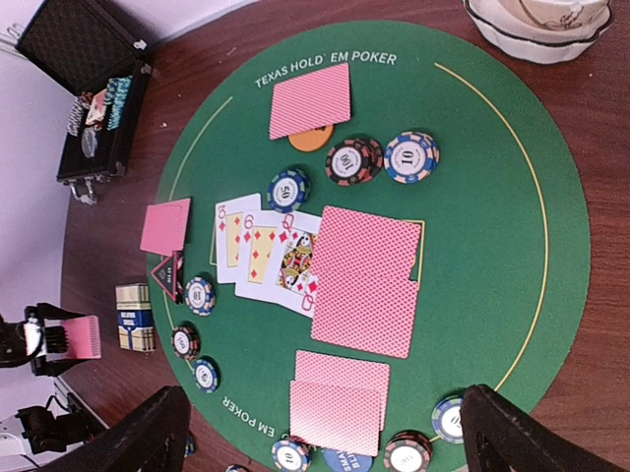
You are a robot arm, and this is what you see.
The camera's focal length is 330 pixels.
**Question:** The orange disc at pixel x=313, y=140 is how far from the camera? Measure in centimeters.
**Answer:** 30.8 cm.

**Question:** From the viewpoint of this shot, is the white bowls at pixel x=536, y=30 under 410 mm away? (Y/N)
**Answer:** Y.

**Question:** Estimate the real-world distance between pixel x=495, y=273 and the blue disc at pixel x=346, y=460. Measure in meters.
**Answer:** 0.208 m.

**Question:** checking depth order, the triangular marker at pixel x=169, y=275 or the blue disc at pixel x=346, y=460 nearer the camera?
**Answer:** The blue disc.

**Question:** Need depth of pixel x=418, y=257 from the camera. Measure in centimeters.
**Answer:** 25.5 cm.

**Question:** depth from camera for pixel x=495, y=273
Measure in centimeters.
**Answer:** 22.5 cm.

